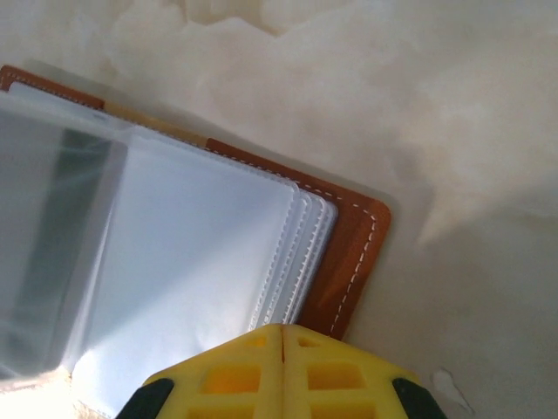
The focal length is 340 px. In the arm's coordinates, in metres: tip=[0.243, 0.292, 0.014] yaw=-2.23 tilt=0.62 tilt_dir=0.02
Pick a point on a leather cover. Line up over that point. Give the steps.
Leather cover: pixel (361, 227)
Going straight down, the gripper lands at: (289, 336)
Offset right in the picture ≈ 0.021 m
Offset up in the picture ≈ 0.032 m
Picture right, in the arm's axes = (cos(yaw), sin(yaw)) = (cos(-2.23), sin(-2.23)) = (-0.612, -0.790)
Picture up, in the arm's axes = (-sin(yaw), cos(yaw)) = (0.790, -0.612)
Move = offset right · picture right + offset up · picture up = 0.021 · (-0.612, -0.790) + 0.032 · (0.790, -0.612) = (0.012, -0.036) m
Target = tip + move = (0.243, 0.292) + (0.012, -0.036) = (0.255, 0.256) m
Distance to move = √(0.012² + (-0.036)²) = 0.038 m
Already lined up (within 0.02 m)? 0.038 ≥ 0.02, so no
